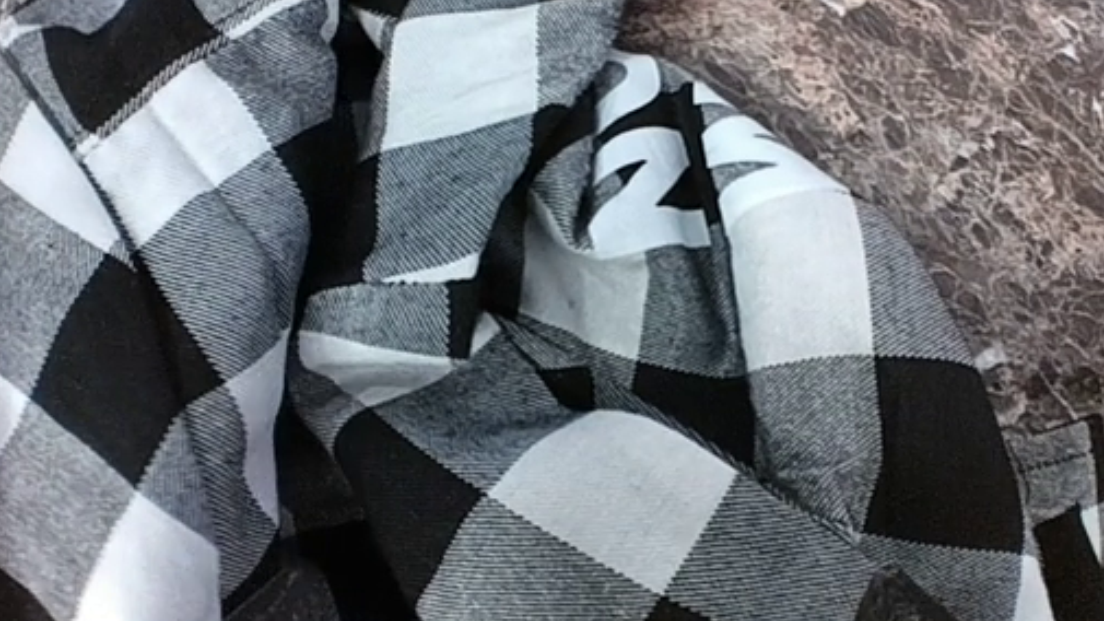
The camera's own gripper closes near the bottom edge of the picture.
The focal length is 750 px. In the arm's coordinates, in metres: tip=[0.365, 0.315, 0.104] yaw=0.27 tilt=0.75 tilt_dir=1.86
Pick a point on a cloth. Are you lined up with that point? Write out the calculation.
Cloth: at (322, 256)
Going straight down, the gripper lands at: (594, 574)
Error right in the picture ≈ -0.061 m
Error up in the picture ≈ 0.066 m
Picture right, in the arm's axes = (cos(yaw), sin(yaw)) = (cos(0.27), sin(0.27)) = (0.964, 0.267)
Picture up, in the arm's axes = (-sin(yaw), cos(yaw)) = (-0.267, 0.964)
Move = error right · picture right + error up · picture up = -0.061 · (0.964, 0.267) + 0.066 · (-0.267, 0.964) = (-0.076, 0.047) m
Target = tip + move = (0.365, 0.315) + (-0.076, 0.047) = (0.289, 0.362) m
Distance to move = √((-0.076)² + 0.047²) = 0.089 m
Lined up (within 0.02 m)? 0.089 ≥ 0.02, so no
